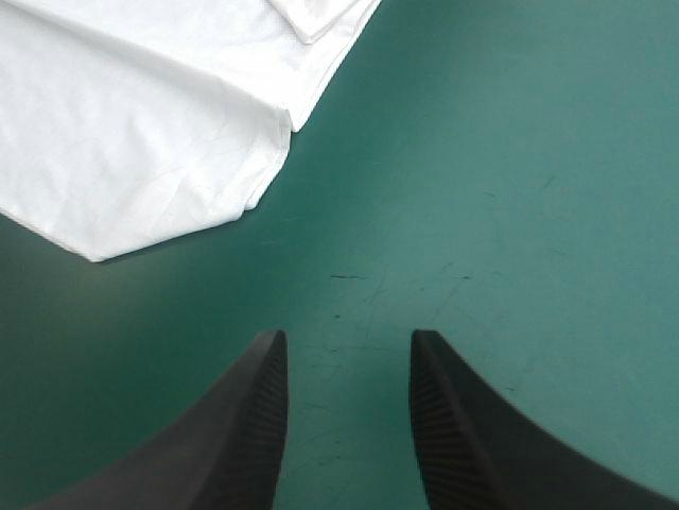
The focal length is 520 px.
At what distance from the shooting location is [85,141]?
1.230ft

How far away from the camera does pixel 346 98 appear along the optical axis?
1.203 ft

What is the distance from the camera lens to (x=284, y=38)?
0.378 m

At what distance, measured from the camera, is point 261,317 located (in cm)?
33.6

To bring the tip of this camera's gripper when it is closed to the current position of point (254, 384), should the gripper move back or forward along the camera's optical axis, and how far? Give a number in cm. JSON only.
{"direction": "back", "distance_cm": 2.9}

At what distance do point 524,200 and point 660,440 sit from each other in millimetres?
156

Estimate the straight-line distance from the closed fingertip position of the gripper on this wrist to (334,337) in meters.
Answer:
0.209

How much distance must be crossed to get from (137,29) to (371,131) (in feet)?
0.634

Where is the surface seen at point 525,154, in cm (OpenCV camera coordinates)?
(12.2, -4.9, 34.4)

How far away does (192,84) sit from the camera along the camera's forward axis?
374 mm

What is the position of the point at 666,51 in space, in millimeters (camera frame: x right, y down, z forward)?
(217, -118, 350)

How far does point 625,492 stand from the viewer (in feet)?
0.203

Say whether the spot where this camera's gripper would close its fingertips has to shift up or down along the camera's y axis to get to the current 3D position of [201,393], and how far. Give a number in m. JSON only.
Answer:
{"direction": "down", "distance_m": 0.070}

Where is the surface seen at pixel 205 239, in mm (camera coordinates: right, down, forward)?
(-89, 6, 352)

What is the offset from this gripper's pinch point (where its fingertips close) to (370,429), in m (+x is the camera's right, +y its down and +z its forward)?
(0.018, 0.087, 0.192)

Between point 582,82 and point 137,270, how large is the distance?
1.055 feet

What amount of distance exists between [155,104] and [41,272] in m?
0.138

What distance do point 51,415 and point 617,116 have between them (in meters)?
0.409

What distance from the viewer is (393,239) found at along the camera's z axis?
0.340m

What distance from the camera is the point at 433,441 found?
0.321ft

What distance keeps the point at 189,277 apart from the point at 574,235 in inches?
9.74

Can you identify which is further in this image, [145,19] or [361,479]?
[145,19]

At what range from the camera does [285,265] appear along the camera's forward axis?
343 mm
